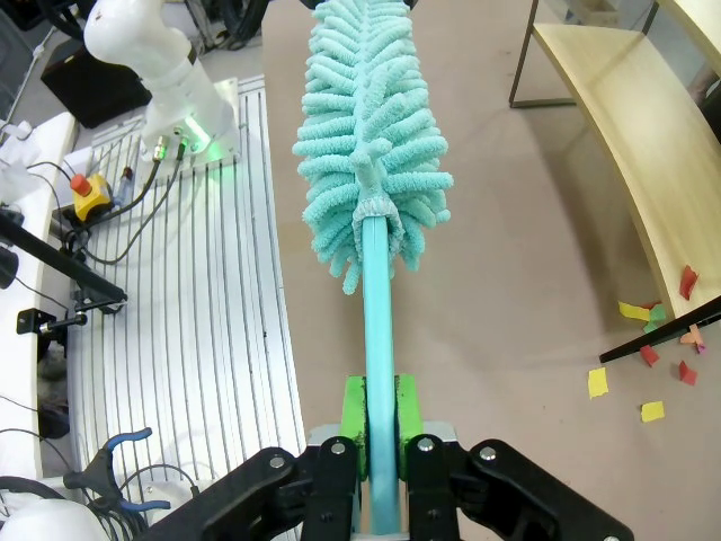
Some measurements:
Query: Distance of the surface at (665, 74) from the lens?
[A] 178.8 cm
[B] 37.6 cm
[C] 82.0 cm
[D] 17.2 cm
Result: B
Query: Measure the straight-line distance from the surface at (62, 408) to the surface at (88, 65).
[A] 322.1 cm
[B] 161.4 cm
Result: B
Query: Please report the distance between the lens and the surface at (88, 65).
[A] 256.6 cm
[B] 151.3 cm
Result: B
Query: Distance of the surface at (54, 306) from the lens?
[A] 63.7 cm
[B] 19.5 cm
[C] 10.8 cm
[D] 35.3 cm
Result: A
Query: Pick the nearer of the surface at (642, 463) and the surface at (207, 249).
[A] the surface at (207, 249)
[B] the surface at (642, 463)
Result: B
Query: If I'm looking through this camera, how far away is the surface at (489, 58)?
[A] 243.8 cm
[B] 121.3 cm
[C] 60.4 cm
Result: C
Query: What's the straight distance from the surface at (489, 58) over to the surface at (642, 463)?
[A] 47.0 cm
[B] 66.2 cm
Result: B
